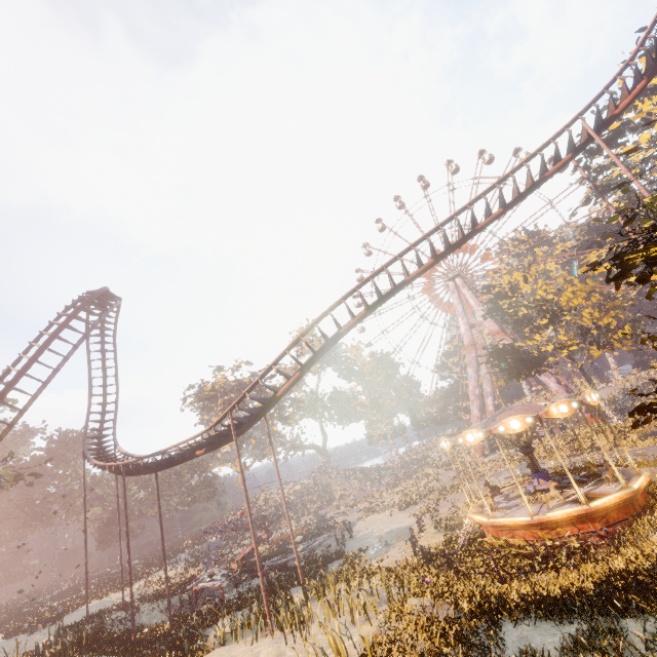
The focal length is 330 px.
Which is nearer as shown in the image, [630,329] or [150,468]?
[150,468]

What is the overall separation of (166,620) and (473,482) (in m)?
28.8

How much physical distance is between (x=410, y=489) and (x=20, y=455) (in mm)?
90911

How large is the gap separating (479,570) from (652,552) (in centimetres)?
730

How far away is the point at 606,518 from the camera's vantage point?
12.6 meters

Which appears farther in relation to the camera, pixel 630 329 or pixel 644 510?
pixel 630 329

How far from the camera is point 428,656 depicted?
812cm

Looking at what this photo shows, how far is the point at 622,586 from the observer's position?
26.9ft

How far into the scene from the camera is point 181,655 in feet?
49.5

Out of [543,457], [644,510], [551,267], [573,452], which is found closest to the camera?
[644,510]

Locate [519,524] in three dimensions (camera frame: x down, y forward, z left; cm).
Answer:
(801, 1345, -784)

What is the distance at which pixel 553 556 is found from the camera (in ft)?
41.9

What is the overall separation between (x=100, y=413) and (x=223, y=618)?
21348 millimetres

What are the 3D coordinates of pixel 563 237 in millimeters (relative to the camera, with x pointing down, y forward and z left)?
(-19964, 72188, -51546)

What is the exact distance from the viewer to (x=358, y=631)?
10680 millimetres

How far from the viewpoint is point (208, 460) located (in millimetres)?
76500

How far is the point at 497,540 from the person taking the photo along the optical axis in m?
15.1

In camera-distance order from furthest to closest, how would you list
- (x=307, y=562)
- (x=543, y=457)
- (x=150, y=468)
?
(x=543, y=457) → (x=307, y=562) → (x=150, y=468)

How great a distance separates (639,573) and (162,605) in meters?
28.0

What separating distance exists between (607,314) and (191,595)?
3964 cm

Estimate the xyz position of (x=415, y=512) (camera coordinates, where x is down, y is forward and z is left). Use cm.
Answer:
(1529, 2725, -720)

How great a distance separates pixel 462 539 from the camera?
16.6 meters

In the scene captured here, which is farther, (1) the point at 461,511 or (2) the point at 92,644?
(1) the point at 461,511
